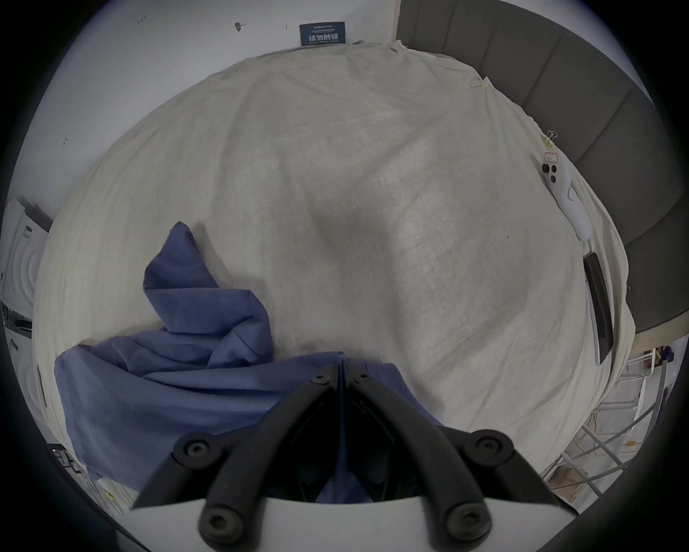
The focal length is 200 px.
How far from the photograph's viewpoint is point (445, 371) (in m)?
0.12

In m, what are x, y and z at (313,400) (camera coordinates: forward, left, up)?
(0.070, 0.012, -0.048)

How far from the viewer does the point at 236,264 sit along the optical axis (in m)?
0.14

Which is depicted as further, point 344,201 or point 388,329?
point 344,201

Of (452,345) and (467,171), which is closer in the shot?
(452,345)

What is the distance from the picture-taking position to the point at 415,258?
140 mm

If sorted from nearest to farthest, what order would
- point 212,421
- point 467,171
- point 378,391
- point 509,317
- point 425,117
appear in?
point 378,391 → point 212,421 → point 509,317 → point 467,171 → point 425,117

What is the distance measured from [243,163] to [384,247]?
0.16 metres

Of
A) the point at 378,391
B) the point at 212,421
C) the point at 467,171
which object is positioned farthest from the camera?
the point at 467,171

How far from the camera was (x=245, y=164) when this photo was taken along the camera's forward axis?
0.547ft

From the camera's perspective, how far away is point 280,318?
0.13 m

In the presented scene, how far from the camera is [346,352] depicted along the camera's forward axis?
0.12m

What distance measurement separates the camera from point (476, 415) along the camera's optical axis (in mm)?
106

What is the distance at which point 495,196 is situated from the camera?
0.513 feet

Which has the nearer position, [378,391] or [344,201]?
[378,391]

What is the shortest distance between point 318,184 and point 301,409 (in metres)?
0.15

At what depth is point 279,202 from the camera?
152mm

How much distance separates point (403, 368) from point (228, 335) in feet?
0.37

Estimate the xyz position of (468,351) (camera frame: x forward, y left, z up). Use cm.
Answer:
(12.1, -8.7, -5.3)

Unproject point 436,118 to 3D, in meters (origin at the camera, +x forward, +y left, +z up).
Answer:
(0.187, -0.114, 0.197)

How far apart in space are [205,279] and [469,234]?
0.678 feet

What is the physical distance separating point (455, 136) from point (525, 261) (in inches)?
6.25

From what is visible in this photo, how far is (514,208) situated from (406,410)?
21.4 cm
